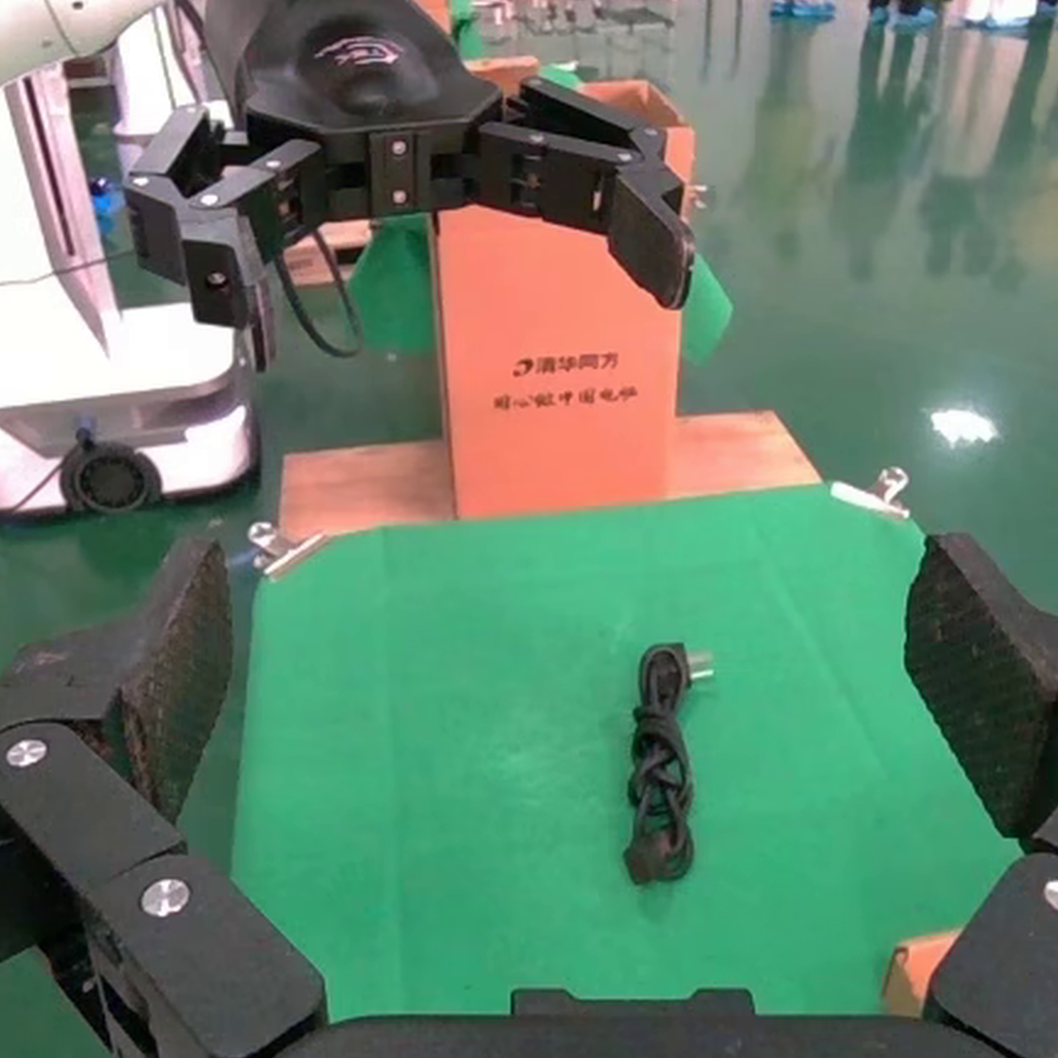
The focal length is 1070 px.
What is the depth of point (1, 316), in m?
1.816
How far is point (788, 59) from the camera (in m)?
4.212
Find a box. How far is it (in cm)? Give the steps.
Pixel: (555, 335)
Edges: (442, 364), (679, 353)
Size in the image = √((679 - 442)² + (364 - 353)²) = 237 px
Real size ≈ 35.1 cm
Depth = focal length · real size / size in the image = 1070 · 35.1 / 237 = 158.5 cm
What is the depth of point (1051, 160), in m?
3.169
